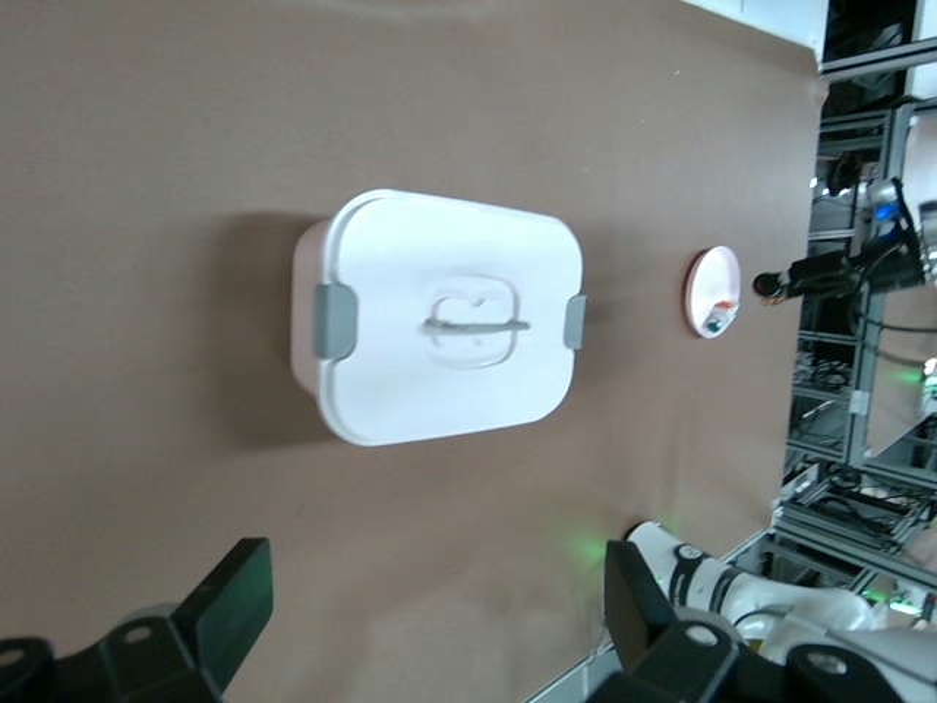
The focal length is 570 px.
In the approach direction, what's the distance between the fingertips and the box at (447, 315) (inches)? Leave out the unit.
16.0
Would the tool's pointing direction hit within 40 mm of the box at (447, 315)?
No.
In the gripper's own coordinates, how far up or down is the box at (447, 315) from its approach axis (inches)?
2.7 up
